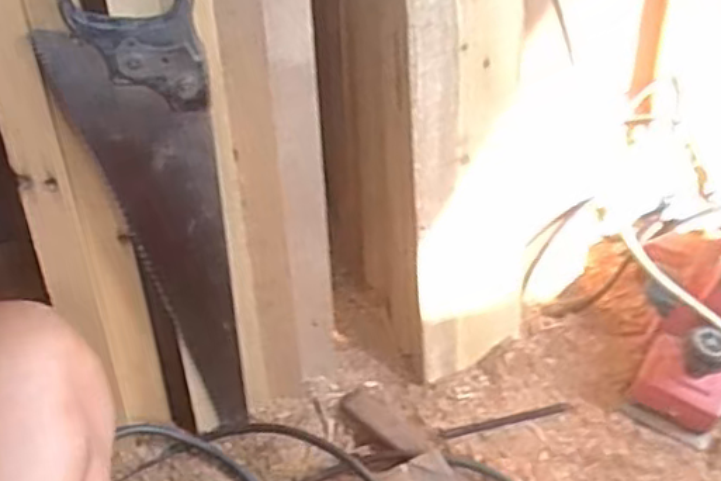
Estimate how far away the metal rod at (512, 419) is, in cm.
81.3
